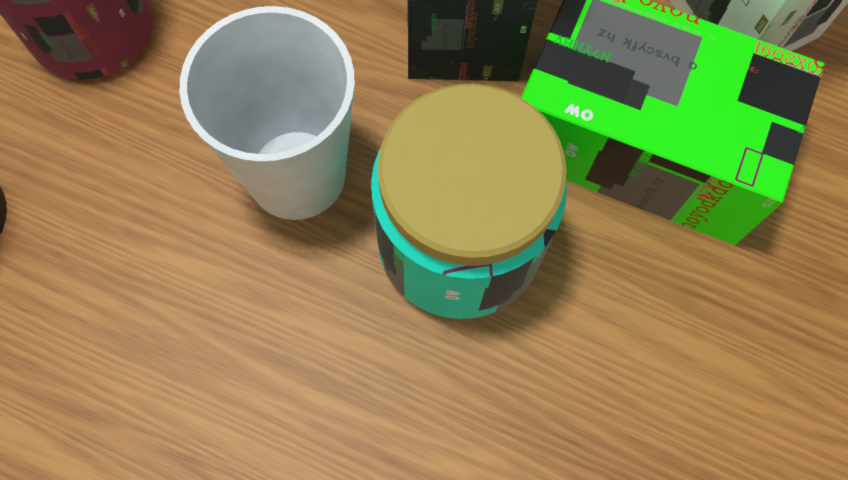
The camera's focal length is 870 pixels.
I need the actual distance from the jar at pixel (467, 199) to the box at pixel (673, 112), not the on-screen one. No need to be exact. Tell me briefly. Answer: 5 inches or so.
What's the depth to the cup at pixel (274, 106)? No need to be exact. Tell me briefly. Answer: Depth: 17 inches.
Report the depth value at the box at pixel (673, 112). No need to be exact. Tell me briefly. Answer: 16 inches, roughly.
